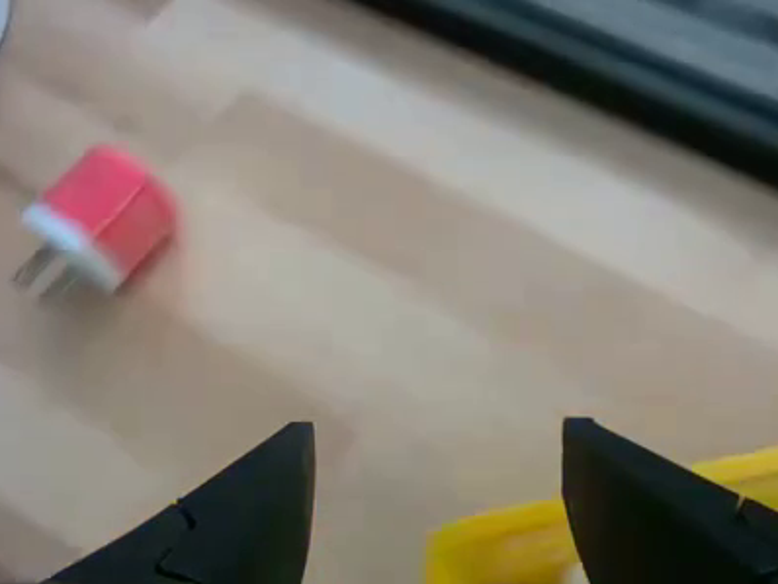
Relative to the gripper, the yellow basket located at [771, 471] is on the right.
Relative to where the jaws point in the wrist view, the yellow basket located at [771, 471] is 1.2 centimetres down.
In the gripper's forward direction, the gap from the tips to the yellow basket located at [771, 471] measures 1.3 centimetres.
